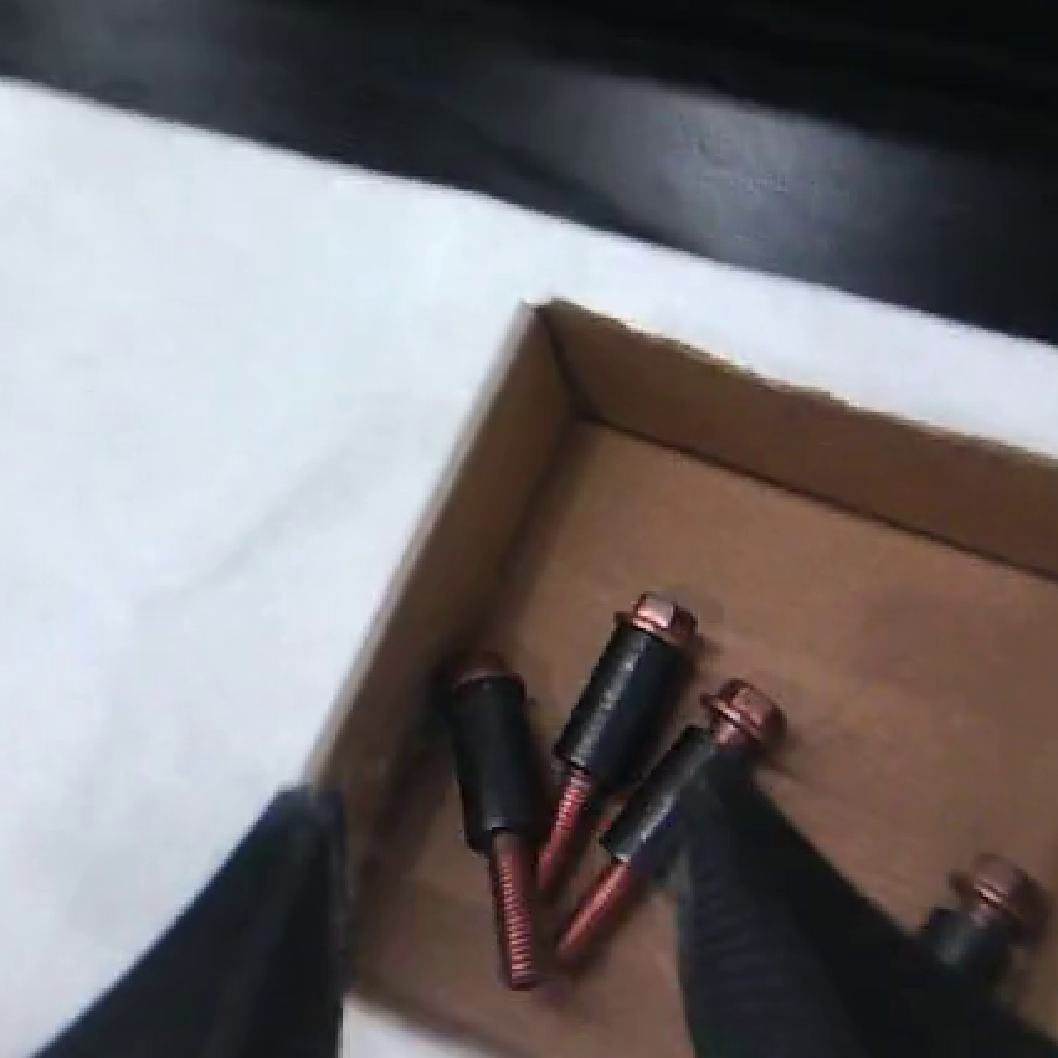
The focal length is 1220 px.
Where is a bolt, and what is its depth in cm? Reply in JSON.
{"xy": [627, 699], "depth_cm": 31.1}
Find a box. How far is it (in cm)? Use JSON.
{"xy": [979, 624], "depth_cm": 31.8}
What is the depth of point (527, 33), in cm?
43.2
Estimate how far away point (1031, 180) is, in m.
0.373
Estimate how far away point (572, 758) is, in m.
0.310
